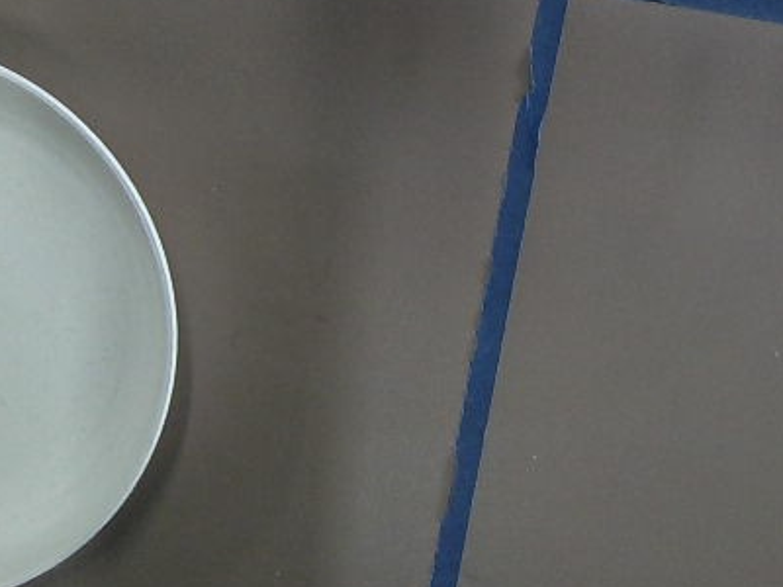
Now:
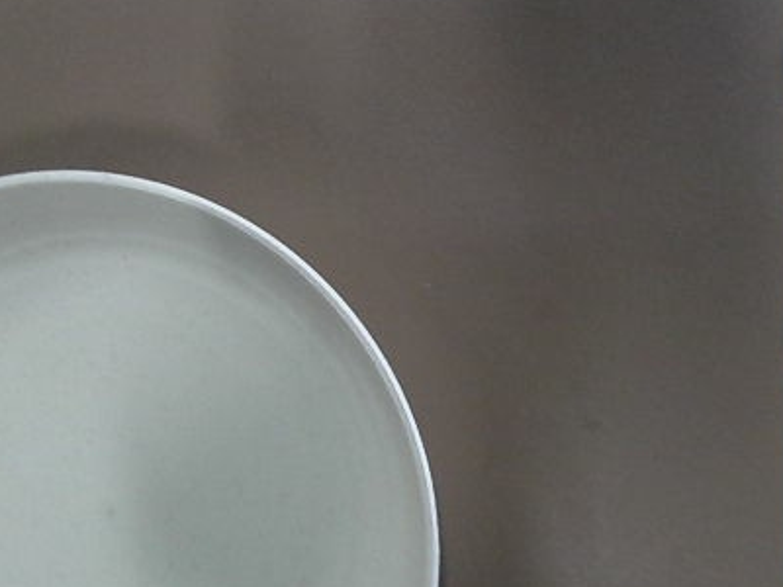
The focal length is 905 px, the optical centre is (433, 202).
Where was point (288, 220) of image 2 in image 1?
[114, 116]
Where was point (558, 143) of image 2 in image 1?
[335, 98]
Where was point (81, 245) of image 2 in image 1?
out of view
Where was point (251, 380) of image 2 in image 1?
[61, 237]
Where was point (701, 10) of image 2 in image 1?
[462, 16]
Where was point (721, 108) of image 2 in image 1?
[463, 95]
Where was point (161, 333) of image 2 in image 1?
out of view
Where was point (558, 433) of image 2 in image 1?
[296, 321]
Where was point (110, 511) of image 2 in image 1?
out of view
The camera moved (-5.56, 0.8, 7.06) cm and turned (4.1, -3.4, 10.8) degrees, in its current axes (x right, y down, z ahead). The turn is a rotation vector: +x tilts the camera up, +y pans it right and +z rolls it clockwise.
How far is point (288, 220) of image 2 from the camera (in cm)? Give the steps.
In image 1: (114, 116)
Lens distortion: small
With the camera's turn undone = (114, 116) rotated by (-4.1, 3.4, -10.8) degrees = (169, 237)
Disparity in x = 169 − 288 = -119 px
Pixels from centre = 169 − 433 = -264 px
Depth = (focal length × move right − pixels from centre × move ahead) / disparity = (905 × (-5.56) − (-264) × 7.06) / (-119) = (-5031.8 − (-1863.84)) / (-119) = -3167.96 / (-119) = 26.6 cm
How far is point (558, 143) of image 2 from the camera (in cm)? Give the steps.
In image 1: (335, 98)
Lens distortion: small
With the camera's turn undone = (335, 98) rotated by (-4.1, 3.4, -10.8) degrees = (378, 178)
Disparity in x = 378 − 558 = -180 px
Pixels from centre = 378 − 433 = -55 px
Depth = (focal length × move right − pixels from centre × move ahead) / disparity = (905 × (-5.56) − (-55) × 7.06) / (-180) = (-5031.8 − (-388.3)) / (-180) = -4643.5 / (-180) = 25.8 cm
